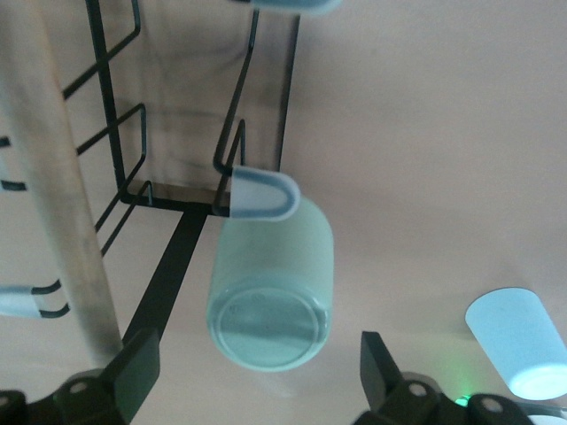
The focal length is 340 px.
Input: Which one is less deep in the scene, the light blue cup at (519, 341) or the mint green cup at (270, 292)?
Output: mint green cup
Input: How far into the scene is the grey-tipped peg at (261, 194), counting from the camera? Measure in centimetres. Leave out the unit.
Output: 12
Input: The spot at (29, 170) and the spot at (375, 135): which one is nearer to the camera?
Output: spot at (29, 170)
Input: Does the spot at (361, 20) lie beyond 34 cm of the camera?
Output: nope
